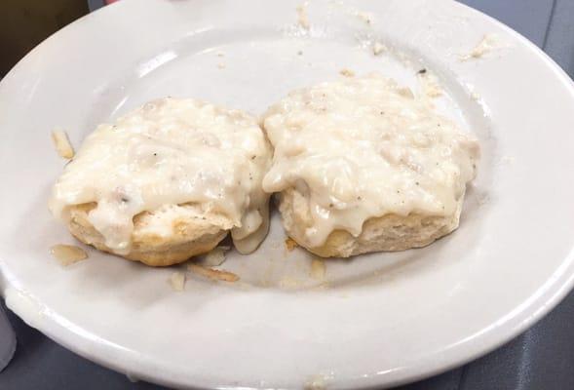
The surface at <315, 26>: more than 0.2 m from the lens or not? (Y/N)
Y
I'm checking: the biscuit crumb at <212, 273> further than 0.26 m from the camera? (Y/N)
Y
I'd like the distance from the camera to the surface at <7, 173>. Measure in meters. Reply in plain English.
Roughly 0.374 m.
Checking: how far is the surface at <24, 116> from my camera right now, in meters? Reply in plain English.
Roughly 0.396 m.
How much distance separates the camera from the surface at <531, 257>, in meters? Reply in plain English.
Around 0.342 m.
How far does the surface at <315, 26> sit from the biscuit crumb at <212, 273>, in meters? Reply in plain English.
My estimate is 0.157 m.
